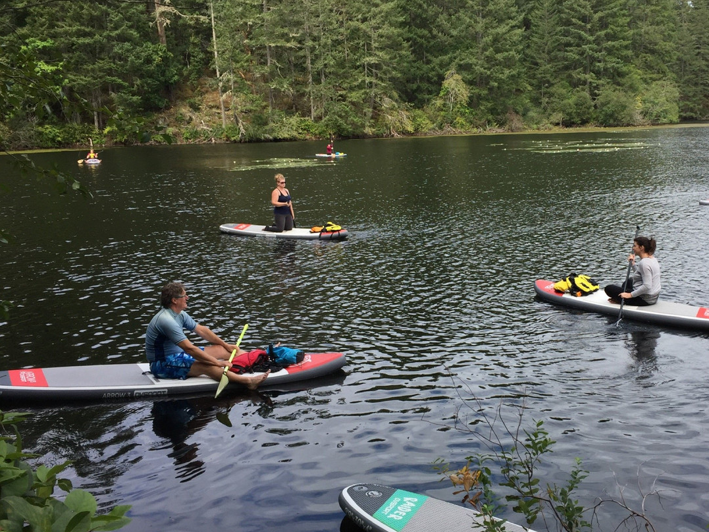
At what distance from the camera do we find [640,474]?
7.61 m

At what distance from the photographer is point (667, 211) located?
79.2ft

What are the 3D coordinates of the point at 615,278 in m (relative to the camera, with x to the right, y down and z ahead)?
(6.92, 0.32, 15.91)

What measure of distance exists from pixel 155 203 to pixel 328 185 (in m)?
9.36

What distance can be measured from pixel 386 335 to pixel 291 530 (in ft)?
19.9

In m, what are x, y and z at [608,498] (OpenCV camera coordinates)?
(3.04, 2.78, 7.17)

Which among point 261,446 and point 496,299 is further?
point 496,299

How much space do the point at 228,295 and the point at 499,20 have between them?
74553 mm

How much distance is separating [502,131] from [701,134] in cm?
2259

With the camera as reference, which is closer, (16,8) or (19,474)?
(19,474)

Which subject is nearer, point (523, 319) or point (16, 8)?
point (16, 8)

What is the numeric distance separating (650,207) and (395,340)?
17.9 metres

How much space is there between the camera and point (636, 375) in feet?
34.3

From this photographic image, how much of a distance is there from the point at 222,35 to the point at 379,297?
5853cm

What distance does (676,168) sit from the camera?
119 ft

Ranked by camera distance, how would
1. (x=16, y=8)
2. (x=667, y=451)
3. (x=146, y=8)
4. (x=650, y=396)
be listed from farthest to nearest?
(x=146, y=8) → (x=650, y=396) → (x=667, y=451) → (x=16, y=8)

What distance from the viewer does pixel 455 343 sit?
39.4 ft

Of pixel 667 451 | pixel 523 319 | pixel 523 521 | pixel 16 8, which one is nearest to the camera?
pixel 16 8

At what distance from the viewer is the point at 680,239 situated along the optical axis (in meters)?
19.6

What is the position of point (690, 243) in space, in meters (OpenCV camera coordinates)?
(10.71, -0.73, 19.14)

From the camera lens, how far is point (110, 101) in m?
65.7

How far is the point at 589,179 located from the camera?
33.2m

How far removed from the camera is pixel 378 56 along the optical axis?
68498 millimetres
